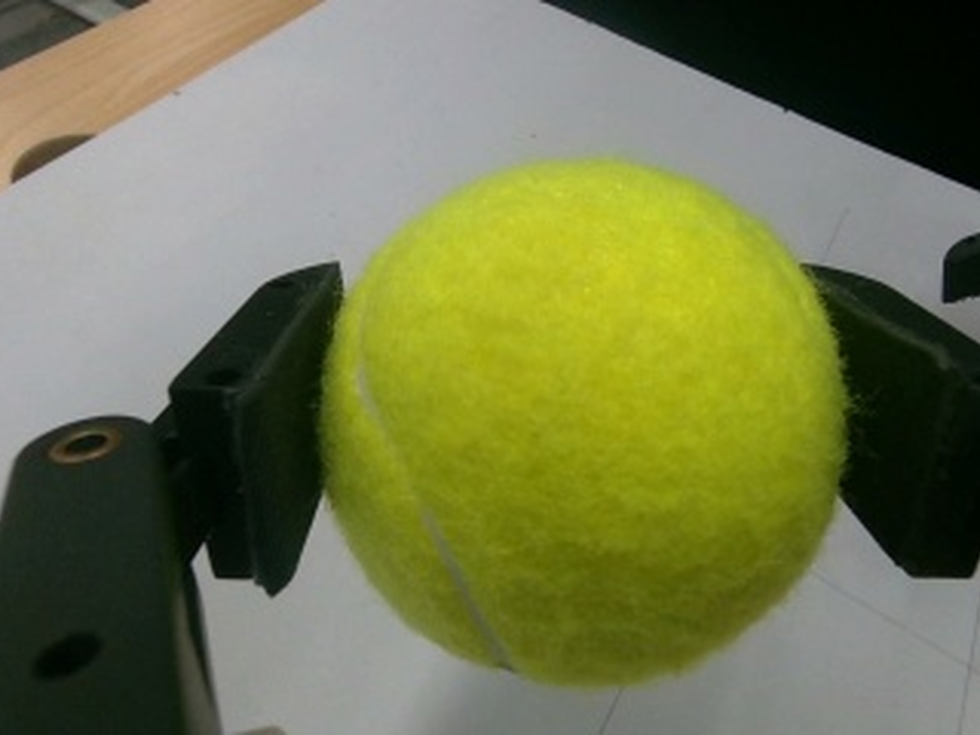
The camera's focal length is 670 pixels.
Operator: will need to grip the yellow-green tennis ball, how wide is it
A) 68 mm
B) 126 mm
Robot: A)
Operator: What's the distance from my viewpoint to the yellow-green tennis ball?
A) 33 mm
B) 159 mm
C) 72 mm
Robot: C)
